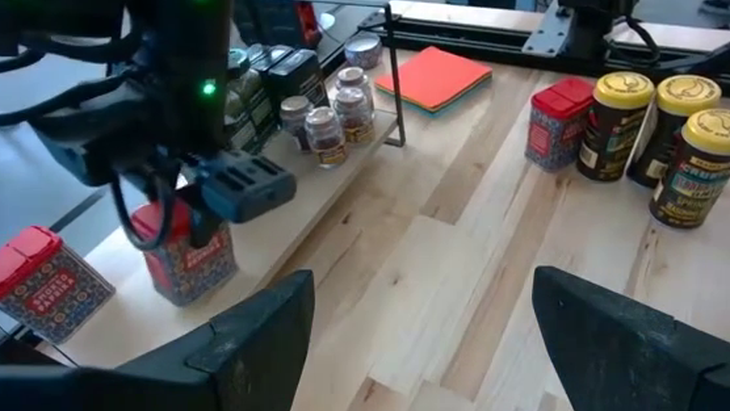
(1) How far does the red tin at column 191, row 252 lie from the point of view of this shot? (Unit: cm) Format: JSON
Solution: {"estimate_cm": 35.7}
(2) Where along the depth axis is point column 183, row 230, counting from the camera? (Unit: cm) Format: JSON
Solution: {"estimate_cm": 33.9}
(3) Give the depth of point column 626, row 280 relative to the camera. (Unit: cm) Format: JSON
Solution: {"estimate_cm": 37.6}
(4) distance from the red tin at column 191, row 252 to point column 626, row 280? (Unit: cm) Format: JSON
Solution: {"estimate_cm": 38.5}
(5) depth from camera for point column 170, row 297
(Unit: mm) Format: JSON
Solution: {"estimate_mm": 384}
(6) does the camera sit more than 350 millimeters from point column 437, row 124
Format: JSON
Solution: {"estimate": true}
